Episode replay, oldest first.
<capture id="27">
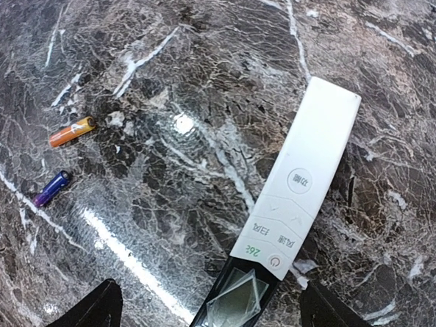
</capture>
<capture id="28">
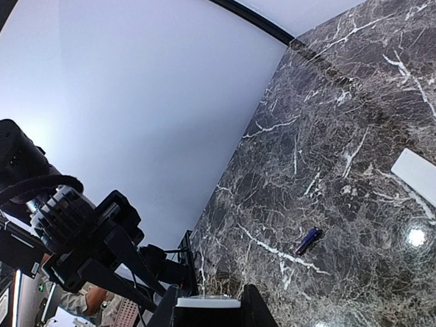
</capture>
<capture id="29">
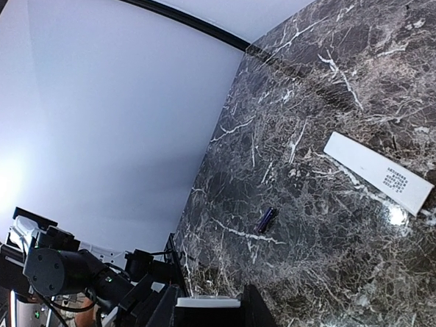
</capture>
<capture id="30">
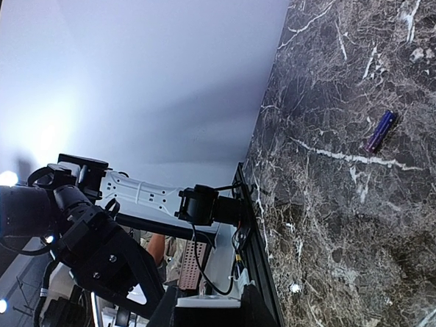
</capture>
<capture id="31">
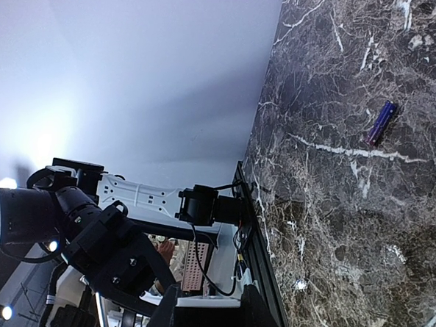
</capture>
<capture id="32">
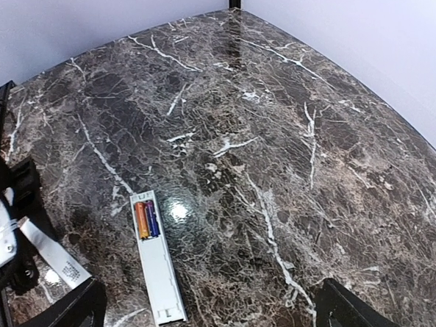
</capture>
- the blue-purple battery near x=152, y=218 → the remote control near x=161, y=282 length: 2.8 inches
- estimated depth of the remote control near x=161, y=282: 8.7 inches
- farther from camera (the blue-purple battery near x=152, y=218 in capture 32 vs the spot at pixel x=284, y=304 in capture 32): the blue-purple battery near x=152, y=218 in capture 32
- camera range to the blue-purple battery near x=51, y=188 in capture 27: 6.4 inches
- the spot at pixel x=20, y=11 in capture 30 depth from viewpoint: 21.2 inches
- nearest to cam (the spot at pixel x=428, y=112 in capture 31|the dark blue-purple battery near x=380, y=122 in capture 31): the spot at pixel x=428, y=112 in capture 31
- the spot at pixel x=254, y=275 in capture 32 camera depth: 9.7 inches
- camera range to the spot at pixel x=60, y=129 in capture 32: 15.0 inches
